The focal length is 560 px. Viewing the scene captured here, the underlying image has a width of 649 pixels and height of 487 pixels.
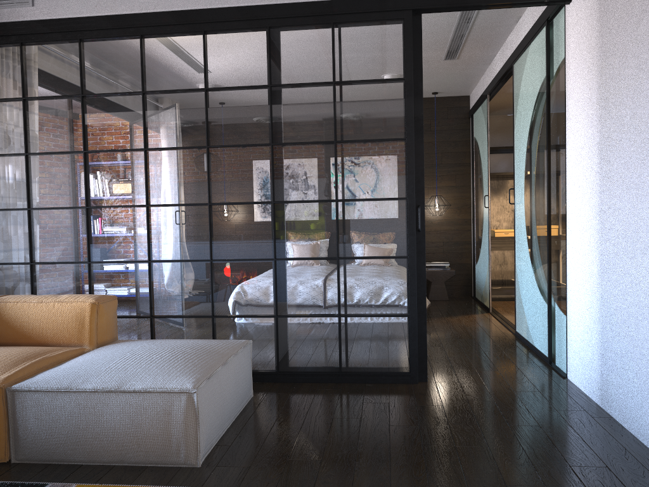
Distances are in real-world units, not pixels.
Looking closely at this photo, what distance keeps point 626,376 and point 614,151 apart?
44.0 inches

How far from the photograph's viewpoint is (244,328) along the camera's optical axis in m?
3.73

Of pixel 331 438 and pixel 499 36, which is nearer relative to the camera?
pixel 331 438

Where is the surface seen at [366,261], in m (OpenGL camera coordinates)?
(0.27, -0.09, -3.63)

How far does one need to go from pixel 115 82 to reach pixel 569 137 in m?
2.98

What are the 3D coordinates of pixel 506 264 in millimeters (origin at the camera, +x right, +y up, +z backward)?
(2471, -230, -7622)

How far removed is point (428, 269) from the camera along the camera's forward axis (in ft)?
24.2

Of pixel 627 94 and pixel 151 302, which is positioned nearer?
pixel 627 94

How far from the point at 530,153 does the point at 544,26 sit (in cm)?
94

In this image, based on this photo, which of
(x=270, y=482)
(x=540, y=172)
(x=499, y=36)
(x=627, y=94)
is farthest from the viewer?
(x=499, y=36)

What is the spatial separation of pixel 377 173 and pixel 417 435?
1.64 m

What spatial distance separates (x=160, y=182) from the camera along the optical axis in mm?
3754

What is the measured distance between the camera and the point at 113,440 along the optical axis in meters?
2.44

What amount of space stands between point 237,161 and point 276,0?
3.43 ft

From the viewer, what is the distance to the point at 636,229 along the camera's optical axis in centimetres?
262

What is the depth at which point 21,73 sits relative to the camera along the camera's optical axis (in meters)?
3.81

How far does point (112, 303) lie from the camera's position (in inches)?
135

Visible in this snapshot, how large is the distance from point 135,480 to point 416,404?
1.58 m

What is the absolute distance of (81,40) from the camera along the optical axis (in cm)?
377

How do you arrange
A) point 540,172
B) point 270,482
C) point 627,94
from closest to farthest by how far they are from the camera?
point 270,482 → point 627,94 → point 540,172

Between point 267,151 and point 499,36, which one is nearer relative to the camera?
point 267,151

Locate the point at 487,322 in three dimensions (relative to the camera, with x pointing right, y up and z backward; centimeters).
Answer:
(166, -77, -572)

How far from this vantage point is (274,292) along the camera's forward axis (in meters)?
3.70
